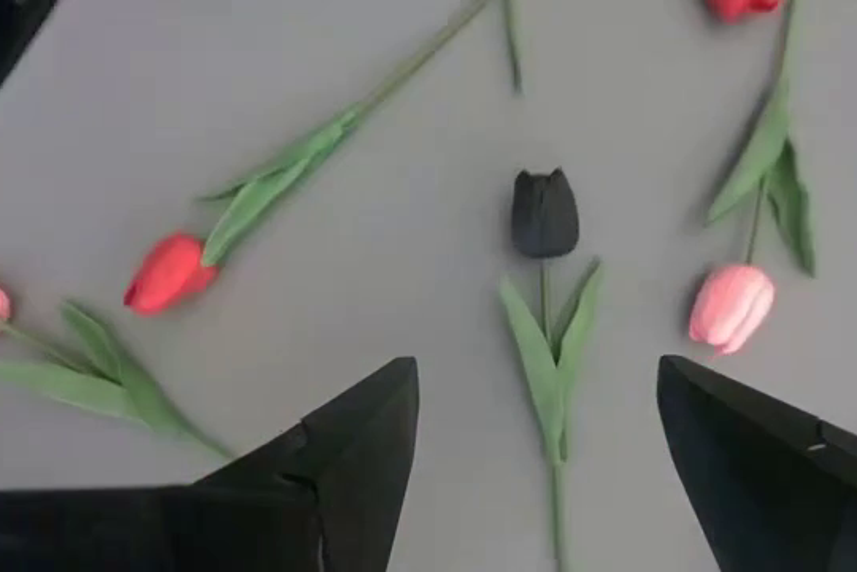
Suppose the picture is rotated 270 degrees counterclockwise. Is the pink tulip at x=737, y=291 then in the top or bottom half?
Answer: bottom
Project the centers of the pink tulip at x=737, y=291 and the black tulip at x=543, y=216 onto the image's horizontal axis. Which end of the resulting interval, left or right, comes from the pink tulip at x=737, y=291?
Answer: right
